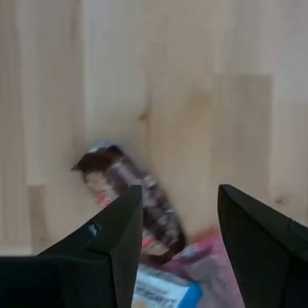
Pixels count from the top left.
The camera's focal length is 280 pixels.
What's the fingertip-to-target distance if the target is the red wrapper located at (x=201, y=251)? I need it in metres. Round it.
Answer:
~0.12 metres
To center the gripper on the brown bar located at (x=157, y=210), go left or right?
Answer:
left
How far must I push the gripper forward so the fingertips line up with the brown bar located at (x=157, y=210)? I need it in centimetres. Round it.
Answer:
~7 centimetres
